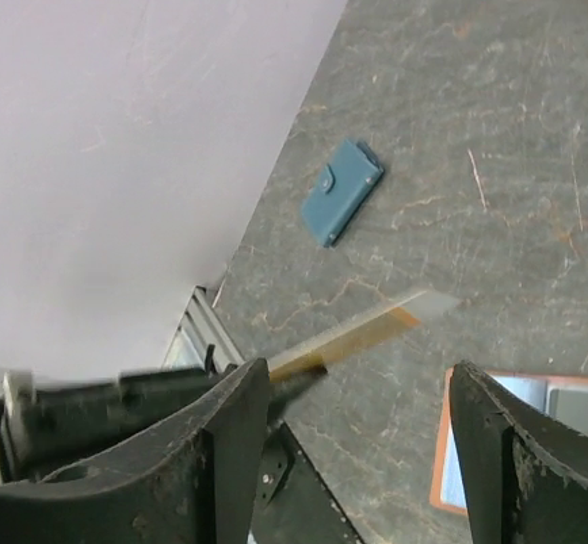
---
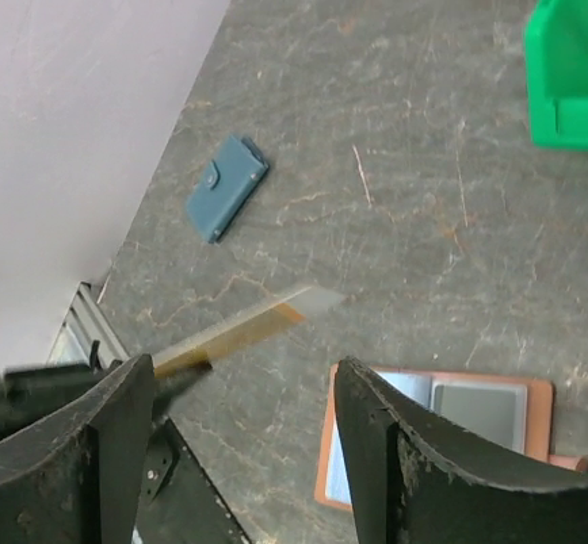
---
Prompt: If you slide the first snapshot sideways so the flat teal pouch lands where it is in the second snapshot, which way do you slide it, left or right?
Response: left

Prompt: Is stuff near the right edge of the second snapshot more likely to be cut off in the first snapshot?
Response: yes

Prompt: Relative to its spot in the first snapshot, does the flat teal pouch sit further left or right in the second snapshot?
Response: left

